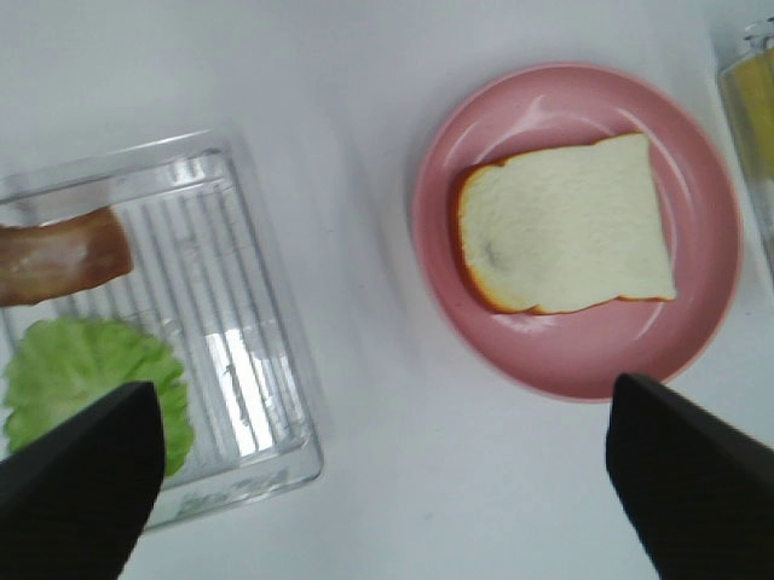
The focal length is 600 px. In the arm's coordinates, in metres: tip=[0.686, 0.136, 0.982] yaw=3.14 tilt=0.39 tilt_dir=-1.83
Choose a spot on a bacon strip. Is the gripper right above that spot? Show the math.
Bacon strip: at (68, 256)
Where the gripper would land: (332, 320)
Offset right in the picture ≈ -0.152 m
Offset up in the picture ≈ 0.037 m
Picture right, in the arm's axes = (cos(yaw), sin(yaw)) = (cos(3.14), sin(3.14)) = (-1.000, 0.002)
Picture up, in the arm's axes = (-sin(yaw), cos(yaw)) = (-0.002, -1.000)
Move = offset right · picture right + offset up · picture up = -0.152 · (-1.000, 0.002) + 0.037 · (-0.002, -1.000) = (0.152, -0.037) m
Target = tip + move = (0.686, 0.136) + (0.152, -0.037) = (0.838, 0.099) m
Distance to move = √(0.152² + (-0.037)²) = 0.156 m
Lined up (within 0.02 m)? 0.156 ≥ 0.02, so no
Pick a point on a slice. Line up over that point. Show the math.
Slice: at (558, 226)
Where the gripper would land: (332, 320)
Offset right in the picture ≈ 0.134 m
Offset up in the picture ≈ 0.060 m
Picture right, in the arm's axes = (cos(yaw), sin(yaw)) = (cos(3.14), sin(3.14)) = (-1.000, 0.002)
Picture up, in the arm's axes = (-sin(yaw), cos(yaw)) = (-0.002, -1.000)
Move = offset right · picture right + offset up · picture up = 0.134 · (-1.000, 0.002) + 0.060 · (-0.002, -1.000) = (-0.134, -0.060) m
Target = tip + move = (0.686, 0.136) + (-0.134, -0.060) = (0.552, 0.076) m
Distance to move = √((-0.134)² + (-0.060)²) = 0.147 m
Already lined up (within 0.02 m)? 0.147 ≥ 0.02, so no
